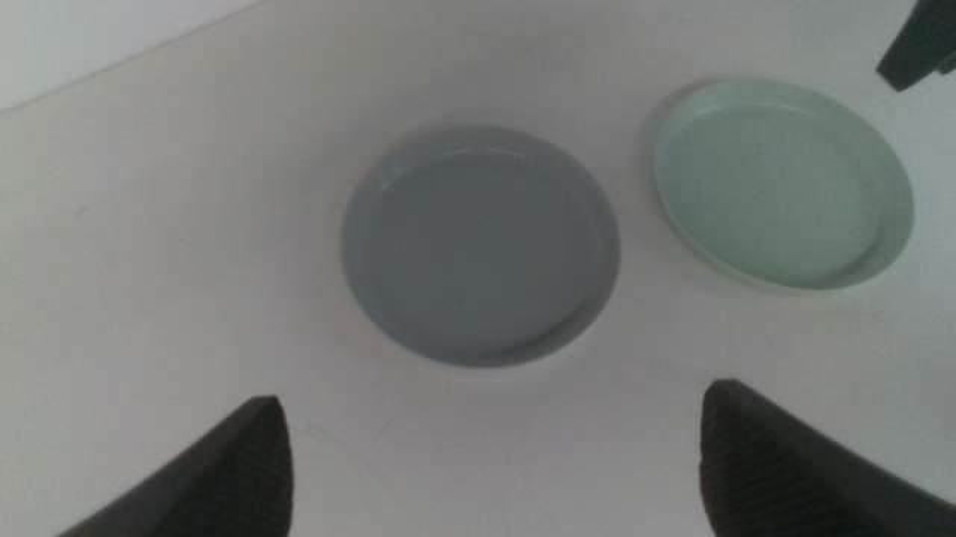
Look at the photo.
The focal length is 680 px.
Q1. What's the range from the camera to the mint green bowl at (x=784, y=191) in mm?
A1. Roughly 523mm.

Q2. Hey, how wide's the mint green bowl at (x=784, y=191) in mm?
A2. That'd be about 193mm.

